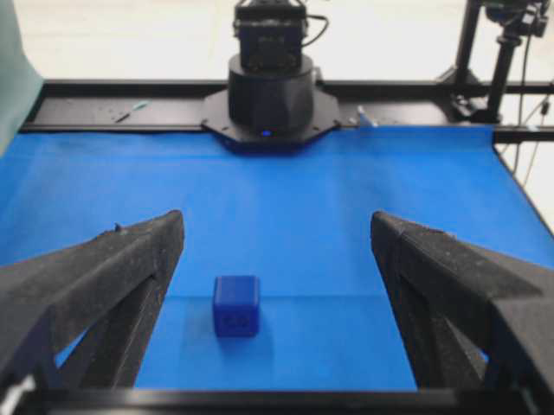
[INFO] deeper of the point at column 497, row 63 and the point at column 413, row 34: The point at column 413, row 34
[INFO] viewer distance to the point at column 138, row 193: 26.9 inches
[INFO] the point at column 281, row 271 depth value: 22.3 inches
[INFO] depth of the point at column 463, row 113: 34.0 inches
